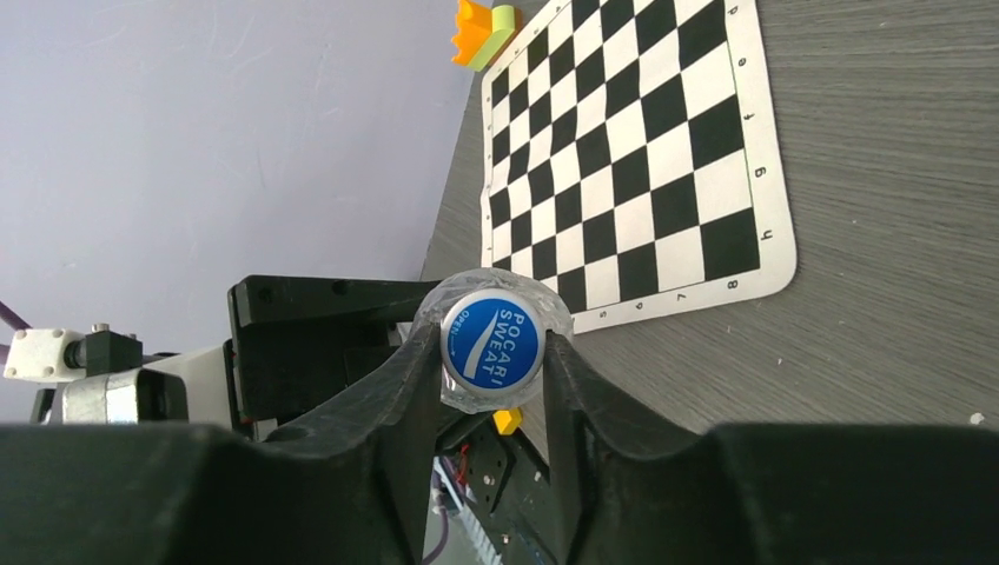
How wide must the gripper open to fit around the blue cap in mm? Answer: roughly 27 mm
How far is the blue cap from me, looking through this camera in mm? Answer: roughly 136 mm
